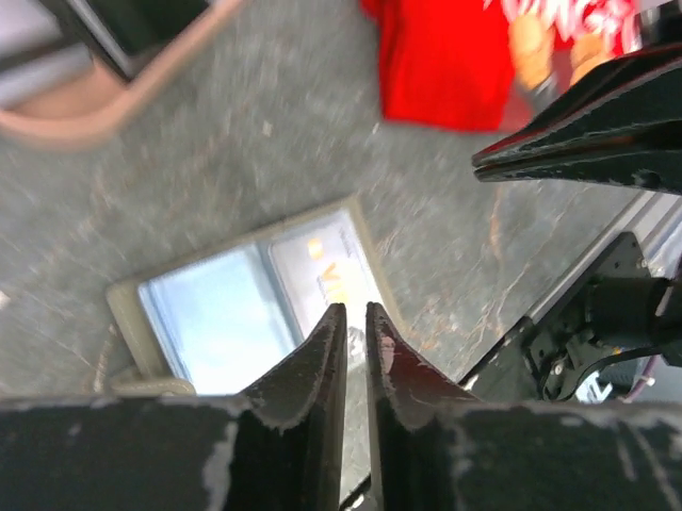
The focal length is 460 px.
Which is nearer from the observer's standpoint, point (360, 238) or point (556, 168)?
point (556, 168)

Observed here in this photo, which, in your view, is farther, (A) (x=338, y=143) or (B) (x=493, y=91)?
(B) (x=493, y=91)

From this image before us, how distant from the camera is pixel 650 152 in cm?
16.5

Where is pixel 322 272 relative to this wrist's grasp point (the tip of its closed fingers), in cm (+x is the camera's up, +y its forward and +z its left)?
(0.9, 13.2, 1.6)

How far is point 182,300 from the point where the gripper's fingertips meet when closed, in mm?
127

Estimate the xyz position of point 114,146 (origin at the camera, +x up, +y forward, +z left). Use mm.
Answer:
(56, 241, 116)

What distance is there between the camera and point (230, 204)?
10.59 inches

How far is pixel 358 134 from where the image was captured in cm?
31.3

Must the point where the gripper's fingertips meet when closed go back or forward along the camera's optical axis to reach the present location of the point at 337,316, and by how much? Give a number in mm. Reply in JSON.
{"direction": "back", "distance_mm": 21}

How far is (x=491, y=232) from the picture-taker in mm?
370

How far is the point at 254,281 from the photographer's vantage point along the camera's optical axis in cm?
26.2

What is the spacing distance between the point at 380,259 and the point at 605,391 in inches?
11.39

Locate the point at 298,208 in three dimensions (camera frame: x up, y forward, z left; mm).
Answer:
(30, 289, 26)

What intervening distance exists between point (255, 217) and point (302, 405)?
0.213 meters

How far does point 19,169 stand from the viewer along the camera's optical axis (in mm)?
222

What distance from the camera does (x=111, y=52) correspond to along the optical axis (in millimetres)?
232

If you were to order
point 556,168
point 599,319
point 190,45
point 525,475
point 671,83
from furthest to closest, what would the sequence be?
1. point 599,319
2. point 190,45
3. point 556,168
4. point 671,83
5. point 525,475

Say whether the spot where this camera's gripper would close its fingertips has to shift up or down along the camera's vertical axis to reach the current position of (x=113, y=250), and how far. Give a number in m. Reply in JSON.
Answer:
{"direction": "up", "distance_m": 0.021}

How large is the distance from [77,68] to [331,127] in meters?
0.144

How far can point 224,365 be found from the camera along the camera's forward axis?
0.251 meters

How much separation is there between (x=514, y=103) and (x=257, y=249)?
0.827 ft

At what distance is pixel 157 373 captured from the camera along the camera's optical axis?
0.803ft

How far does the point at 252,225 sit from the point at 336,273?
2.29 inches

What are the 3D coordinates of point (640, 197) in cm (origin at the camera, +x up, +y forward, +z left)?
(6.3, 48.2, -32.5)

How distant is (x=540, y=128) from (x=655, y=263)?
0.383 m

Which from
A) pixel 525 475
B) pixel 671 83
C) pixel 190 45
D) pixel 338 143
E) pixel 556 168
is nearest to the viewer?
pixel 525 475

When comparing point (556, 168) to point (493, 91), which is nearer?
point (556, 168)
